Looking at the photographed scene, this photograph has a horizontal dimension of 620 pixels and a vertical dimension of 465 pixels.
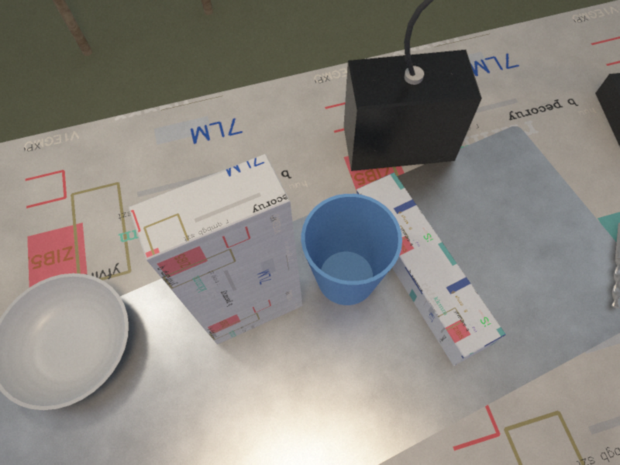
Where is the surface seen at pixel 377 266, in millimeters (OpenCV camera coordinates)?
(62, 31, 448)

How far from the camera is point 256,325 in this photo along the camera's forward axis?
448 millimetres

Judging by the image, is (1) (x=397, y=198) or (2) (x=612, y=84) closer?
(1) (x=397, y=198)

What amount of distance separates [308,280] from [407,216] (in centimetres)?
11.0

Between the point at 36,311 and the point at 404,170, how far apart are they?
0.381 m

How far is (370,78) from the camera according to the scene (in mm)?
443

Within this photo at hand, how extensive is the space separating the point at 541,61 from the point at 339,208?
0.348 m

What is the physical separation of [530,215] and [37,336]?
482 millimetres

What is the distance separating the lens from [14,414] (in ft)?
1.384

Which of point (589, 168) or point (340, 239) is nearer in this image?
point (340, 239)

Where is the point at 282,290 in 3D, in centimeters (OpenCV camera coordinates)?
(-2.2, 4.6, 39.7)

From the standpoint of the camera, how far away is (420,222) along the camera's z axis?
0.452m

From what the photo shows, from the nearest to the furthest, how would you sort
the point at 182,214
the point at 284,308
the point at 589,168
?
1. the point at 182,214
2. the point at 284,308
3. the point at 589,168

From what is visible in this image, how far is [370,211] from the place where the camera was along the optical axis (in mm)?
413

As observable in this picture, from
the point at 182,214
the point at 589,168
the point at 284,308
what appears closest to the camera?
the point at 182,214

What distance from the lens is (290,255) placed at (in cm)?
34.4

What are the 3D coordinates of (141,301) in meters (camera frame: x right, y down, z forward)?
(-0.158, 0.064, 0.463)

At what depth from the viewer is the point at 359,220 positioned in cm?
43.0

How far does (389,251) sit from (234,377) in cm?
17.4

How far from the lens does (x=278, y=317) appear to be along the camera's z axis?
454mm

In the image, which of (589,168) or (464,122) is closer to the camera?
(464,122)

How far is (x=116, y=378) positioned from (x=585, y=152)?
0.518 metres

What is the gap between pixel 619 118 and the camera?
52.0 cm
